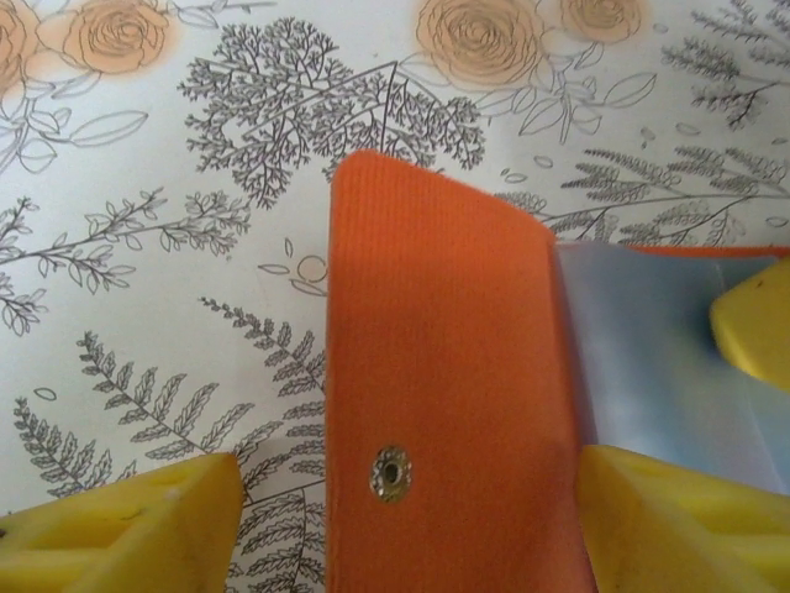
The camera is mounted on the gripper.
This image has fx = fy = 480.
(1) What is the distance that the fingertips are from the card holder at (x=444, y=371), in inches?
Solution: 1.0 in.
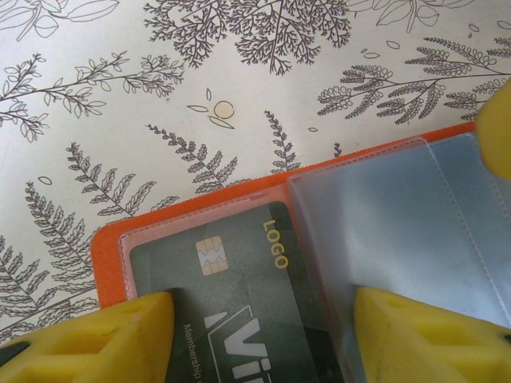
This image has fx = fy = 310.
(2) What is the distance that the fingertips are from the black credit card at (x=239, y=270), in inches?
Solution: 0.5 in.
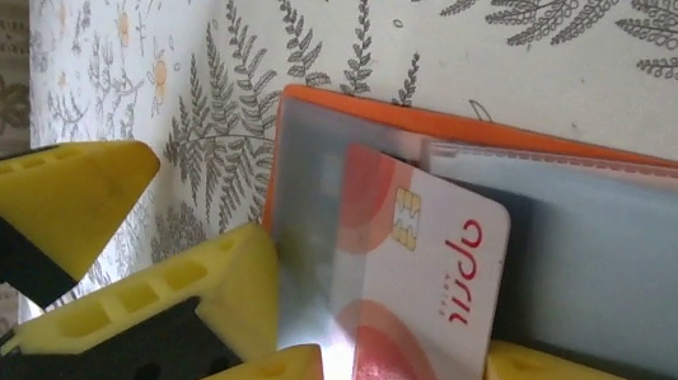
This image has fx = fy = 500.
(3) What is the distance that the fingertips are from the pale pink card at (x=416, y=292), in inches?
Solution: 0.6 in.
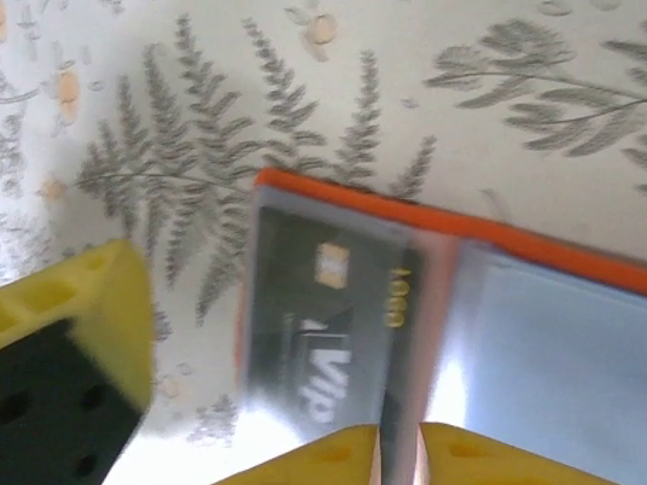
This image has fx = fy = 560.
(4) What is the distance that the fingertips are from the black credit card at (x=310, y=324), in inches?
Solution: 2.7 in.
